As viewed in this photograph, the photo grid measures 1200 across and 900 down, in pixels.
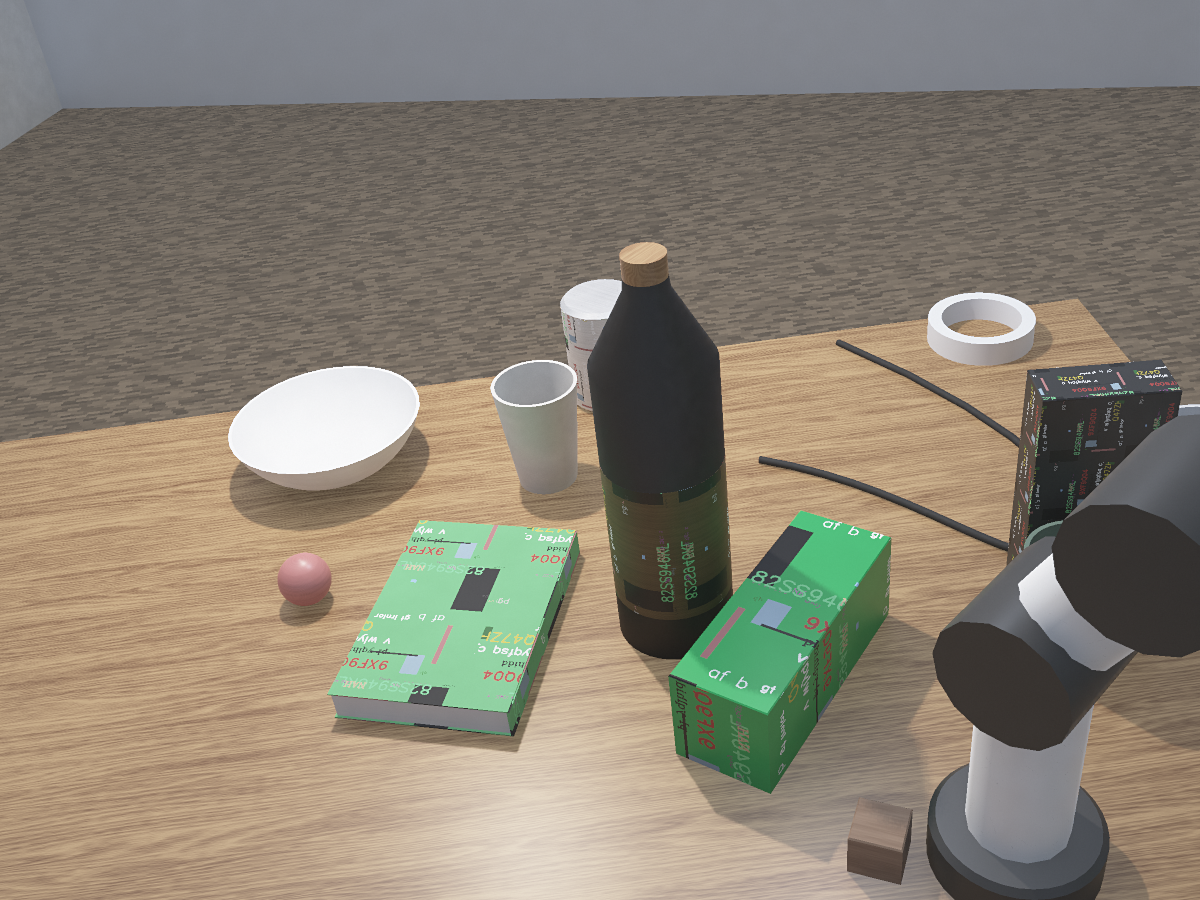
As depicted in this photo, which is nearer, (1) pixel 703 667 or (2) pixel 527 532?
(1) pixel 703 667

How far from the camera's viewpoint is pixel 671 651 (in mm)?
929

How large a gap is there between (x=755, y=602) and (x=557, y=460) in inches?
11.30

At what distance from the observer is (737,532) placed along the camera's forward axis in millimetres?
1046

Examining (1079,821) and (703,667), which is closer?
(1079,821)

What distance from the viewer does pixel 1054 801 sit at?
0.694m

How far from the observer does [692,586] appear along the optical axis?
89.5 centimetres

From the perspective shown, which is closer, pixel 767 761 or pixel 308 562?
pixel 767 761

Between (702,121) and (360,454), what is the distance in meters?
3.286

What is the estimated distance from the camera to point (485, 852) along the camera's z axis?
811 mm

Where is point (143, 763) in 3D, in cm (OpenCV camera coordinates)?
(-32.7, 22.4, 90.4)

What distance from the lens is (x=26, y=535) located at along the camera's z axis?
3.762 feet

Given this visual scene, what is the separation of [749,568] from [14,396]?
2.715 m

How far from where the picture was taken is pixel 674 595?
0.897 meters

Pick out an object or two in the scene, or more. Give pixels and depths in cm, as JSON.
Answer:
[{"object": "bowl", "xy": [325, 427], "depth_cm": 122.8}, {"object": "book", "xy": [459, 628], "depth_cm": 94.9}]

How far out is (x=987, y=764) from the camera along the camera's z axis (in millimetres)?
698

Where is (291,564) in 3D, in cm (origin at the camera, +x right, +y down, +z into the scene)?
(-24.5, 9.1, 100.5)

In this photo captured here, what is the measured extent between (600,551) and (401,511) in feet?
0.633
